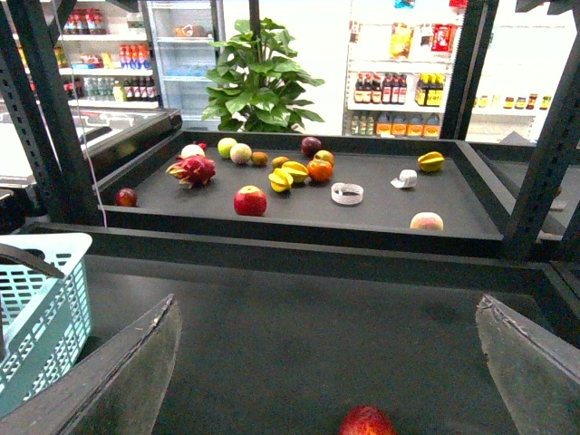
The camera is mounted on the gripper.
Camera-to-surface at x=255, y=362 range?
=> Looks like 601 millimeters.
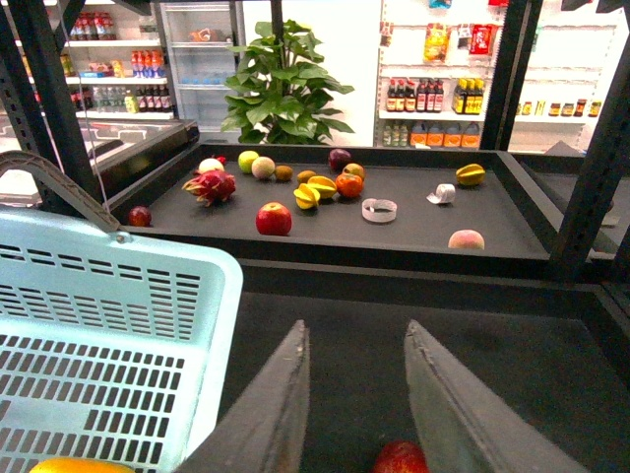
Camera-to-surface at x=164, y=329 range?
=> Looks like 479 millimeters.
